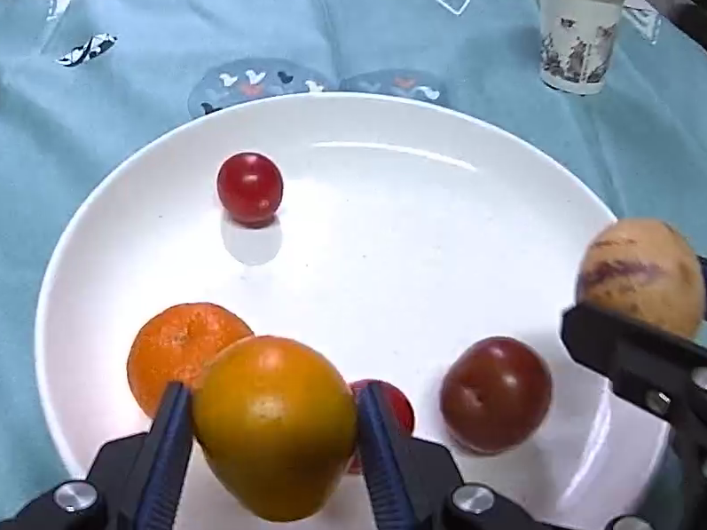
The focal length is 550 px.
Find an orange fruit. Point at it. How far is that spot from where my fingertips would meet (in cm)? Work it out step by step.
Where the fingertips would meet: at (271, 397), depth: about 13.1 cm
Orange fruit: at (181, 338), depth: about 17.0 cm
Ahead = object depth - fingertip depth = 17.0 - 13.1 = 3.9 cm
Right of the fingertips: about -2.9 cm
Down from the fingertips: about -0.8 cm
Total distance = sqrt(ahead^2 + right^2 + down^2) = sqrt(3.9^2 + (-2.9)^2 + (-0.8)^2) = 4.9 cm
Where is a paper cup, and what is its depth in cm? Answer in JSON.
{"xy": [580, 10], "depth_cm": 30.9}
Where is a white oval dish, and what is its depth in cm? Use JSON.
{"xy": [422, 231], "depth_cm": 25.5}
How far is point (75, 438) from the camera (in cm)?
15.9
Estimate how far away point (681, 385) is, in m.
0.089
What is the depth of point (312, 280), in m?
0.237
